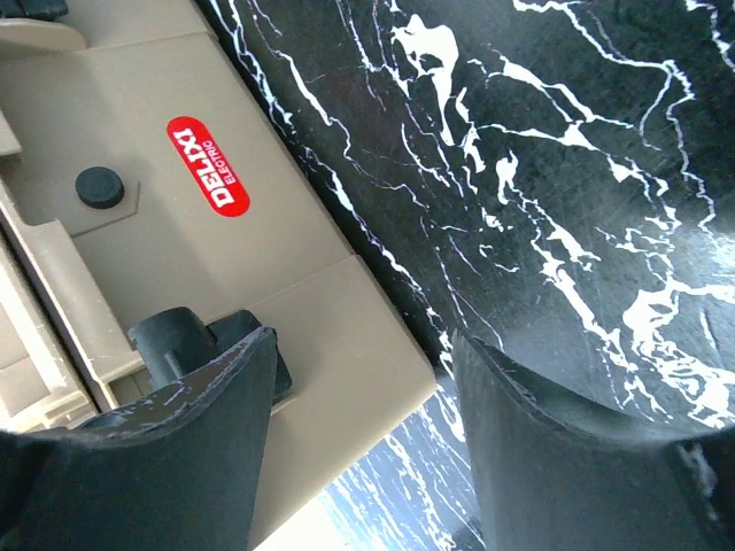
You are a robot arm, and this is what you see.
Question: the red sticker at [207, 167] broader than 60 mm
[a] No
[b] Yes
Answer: a

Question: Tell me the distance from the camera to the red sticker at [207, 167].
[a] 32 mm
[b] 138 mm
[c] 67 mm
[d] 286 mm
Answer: d

